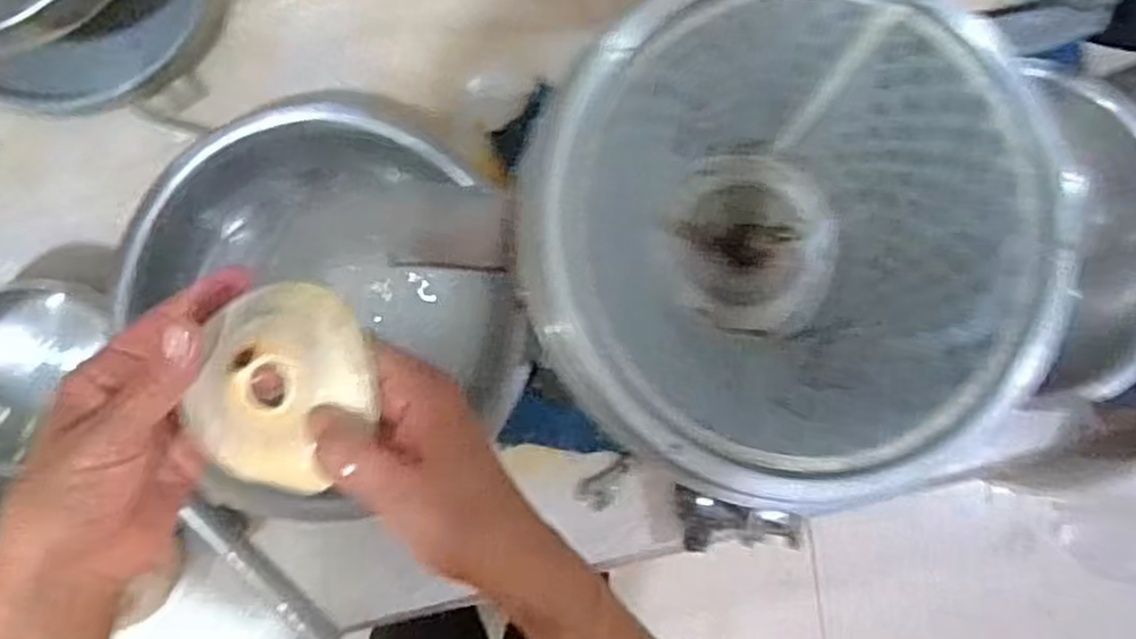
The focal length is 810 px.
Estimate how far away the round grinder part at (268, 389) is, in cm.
36.0
